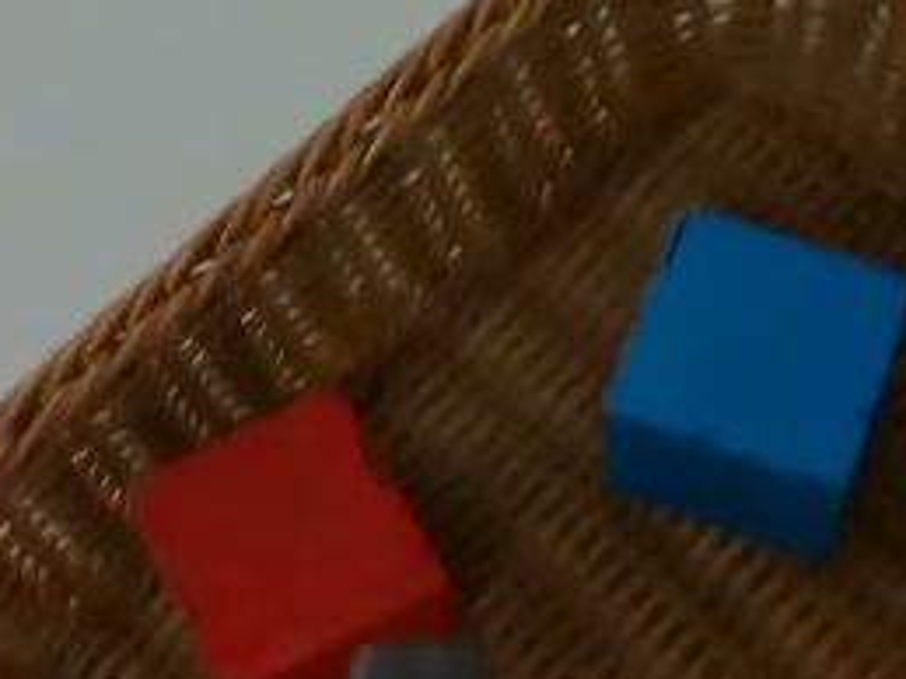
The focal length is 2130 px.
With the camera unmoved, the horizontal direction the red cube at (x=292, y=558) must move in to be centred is right.
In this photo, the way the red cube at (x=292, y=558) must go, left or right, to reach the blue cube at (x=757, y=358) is right.
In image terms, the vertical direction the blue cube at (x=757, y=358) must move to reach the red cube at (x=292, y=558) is down.
